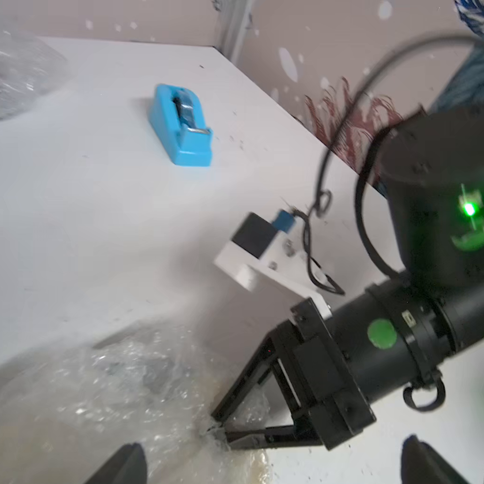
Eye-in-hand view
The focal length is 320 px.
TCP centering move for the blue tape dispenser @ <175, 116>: left 12 cm, up 8 cm
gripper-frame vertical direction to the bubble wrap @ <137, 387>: down
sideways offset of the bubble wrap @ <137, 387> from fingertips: left 9 cm
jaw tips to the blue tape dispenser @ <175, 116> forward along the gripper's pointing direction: 37 cm
